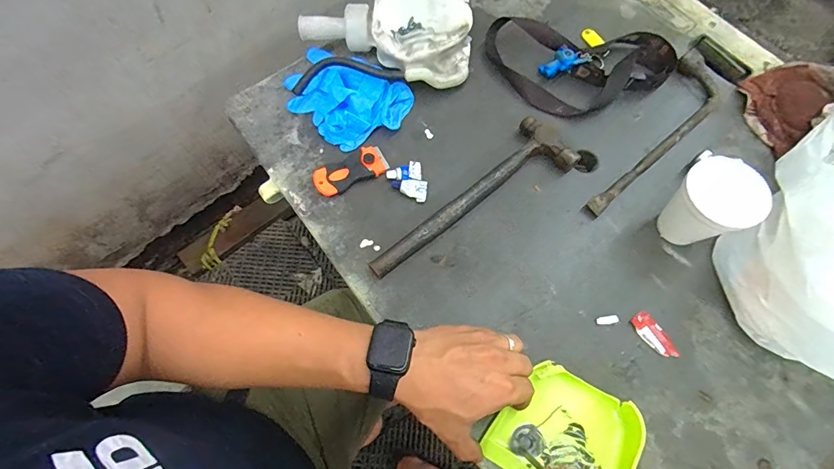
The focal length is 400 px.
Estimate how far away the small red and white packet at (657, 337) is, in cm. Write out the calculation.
Edges: (636, 313), (675, 357)
Real size ~ 6.4 cm
Apparent size = sqrt((675 - 636)**2 + (357 - 313)**2) = 59 px
Depth = focal length * real size / apparent size = 400 * 6.4 / 59 = 43.4 cm
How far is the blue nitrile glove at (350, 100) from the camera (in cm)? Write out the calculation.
Edges: (306, 57), (414, 99)
Real size ~ 15.9 cm
Apparent size = sqrt((414 - 306)**2 + (99 - 57)**2) = 116 px
Depth = focal length * real size / apparent size = 400 * 15.9 / 116 = 54.8 cm
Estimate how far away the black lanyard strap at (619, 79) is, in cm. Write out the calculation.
Edges: (484, 44), (676, 67)
Real size ~ 26.9 cm
Apparent size = sqrt((676 - 484)**2 + (67 - 44)**2) = 193 px
Depth = focal length * real size / apparent size = 400 * 26.9 / 193 = 55.8 cm
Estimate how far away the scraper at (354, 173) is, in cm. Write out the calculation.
Edges: (314, 187), (383, 154)
Real size ~ 9.8 cm
Apparent size = sqrt((383 - 314)**2 + (187 - 154)**2) = 76 px
Depth = focal length * real size / apparent size = 400 * 9.8 / 76 = 51.6 cm
